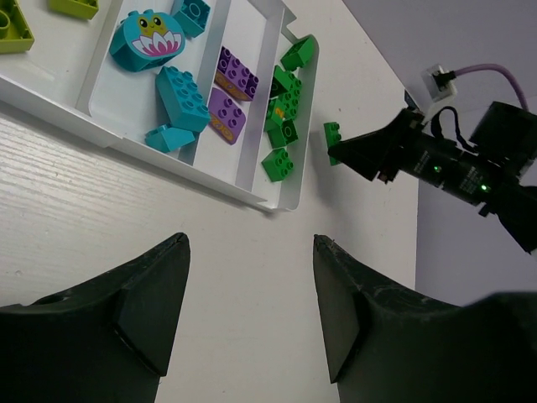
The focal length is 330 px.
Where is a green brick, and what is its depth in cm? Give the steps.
Position in the image: (278, 167)
Edges: (271, 152), (285, 178)
Size in the image = √((285 - 271)² + (178 - 152)²) = 30 px
True size ≈ 3.8 cm
Depth = focal length · true size / size in the image = 330 · 3.8 / 30 = 41.8 cm
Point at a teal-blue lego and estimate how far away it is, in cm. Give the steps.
Position in the image: (185, 105)
Edges: (169, 67), (196, 132)
Size in the image = √((196 - 169)² + (132 - 67)²) = 70 px
True size ≈ 6.6 cm
Depth = focal length · true size / size in the image = 330 · 6.6 / 70 = 31.1 cm
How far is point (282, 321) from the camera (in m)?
0.438
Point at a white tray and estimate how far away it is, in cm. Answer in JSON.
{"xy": [68, 81], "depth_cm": 26.9}
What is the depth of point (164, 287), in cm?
11.3
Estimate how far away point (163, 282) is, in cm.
11.0
